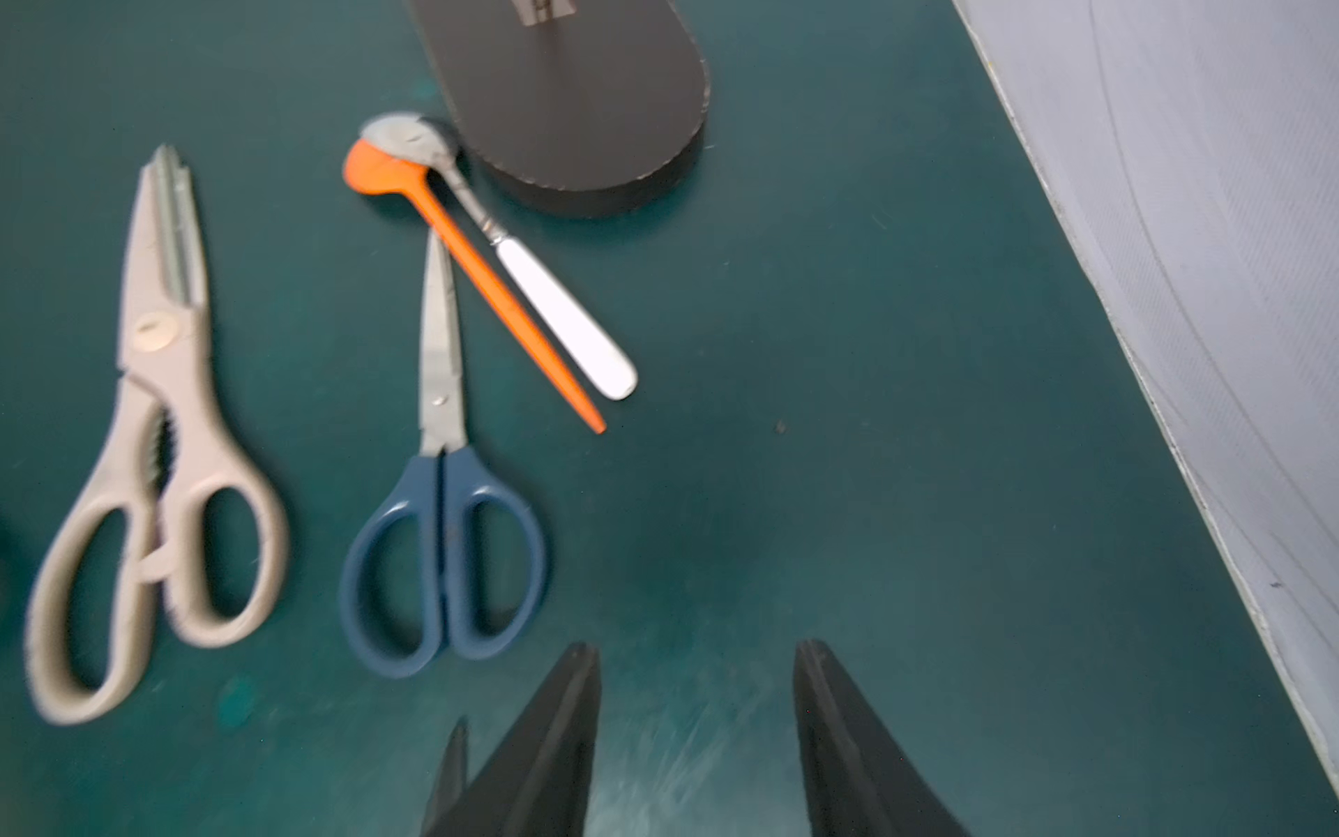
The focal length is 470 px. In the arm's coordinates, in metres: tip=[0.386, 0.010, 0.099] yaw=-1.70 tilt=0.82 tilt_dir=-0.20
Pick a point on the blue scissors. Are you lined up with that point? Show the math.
Blue scissors: at (441, 507)
Where the gripper would land if lowered vertically: (665, 645)
Offset right in the picture ≈ -0.089 m
Offset up in the picture ≈ 0.045 m
Picture right, in the arm's axes = (cos(yaw), sin(yaw)) = (cos(-1.70), sin(-1.70)) = (-0.129, -0.992)
Picture up, in the arm's axes = (-sin(yaw), cos(yaw)) = (0.992, -0.129)
Move = offset right × picture right + offset up × picture up = -0.089 × (-0.129, -0.992) + 0.045 × (0.992, -0.129) = (0.056, 0.082) m
Goal = tip + move = (0.386, 0.010) + (0.056, 0.082) = (0.442, 0.092) m
Length of the move = √(0.056² + 0.082²) = 0.099 m
Lined up (within 0.02 m)? 0.099 ≥ 0.02, so no
